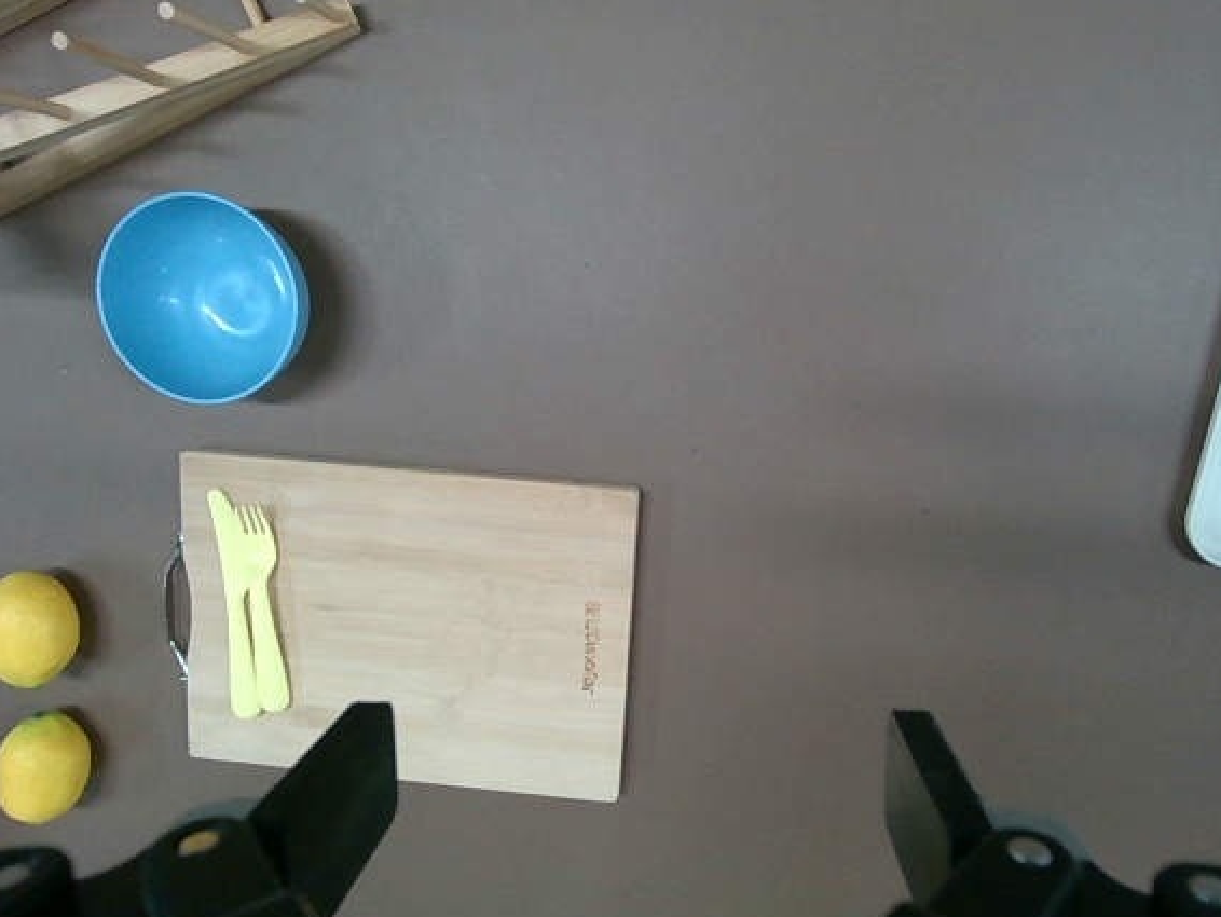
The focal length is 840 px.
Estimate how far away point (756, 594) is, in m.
0.60
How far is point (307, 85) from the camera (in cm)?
56.0
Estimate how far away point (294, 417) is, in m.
0.60
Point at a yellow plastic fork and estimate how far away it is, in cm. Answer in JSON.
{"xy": [259, 540], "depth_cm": 59.5}
